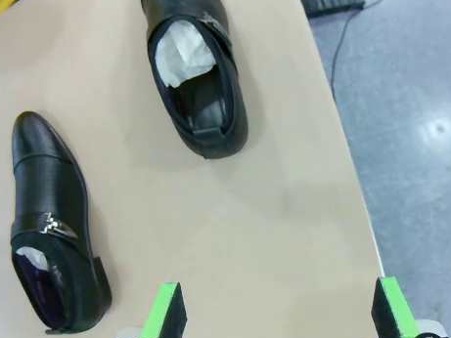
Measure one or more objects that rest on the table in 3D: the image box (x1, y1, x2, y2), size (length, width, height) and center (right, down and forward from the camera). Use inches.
- black leather shoe: [11, 112, 112, 333], [10.2, 3.0, 3.8], [-8.0, 2.0, 14.8] in

